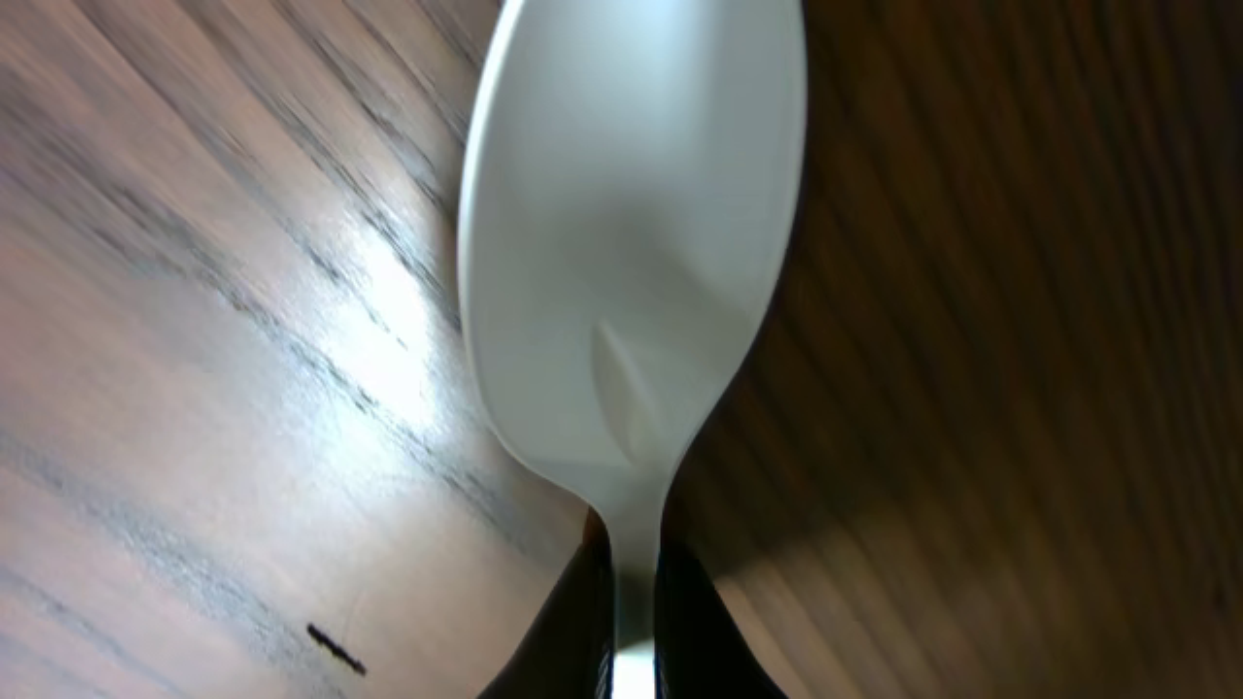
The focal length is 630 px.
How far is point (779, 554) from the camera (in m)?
0.10
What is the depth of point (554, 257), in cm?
6.7
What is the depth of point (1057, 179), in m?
0.07
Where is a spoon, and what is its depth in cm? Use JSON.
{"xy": [632, 171], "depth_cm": 6.2}
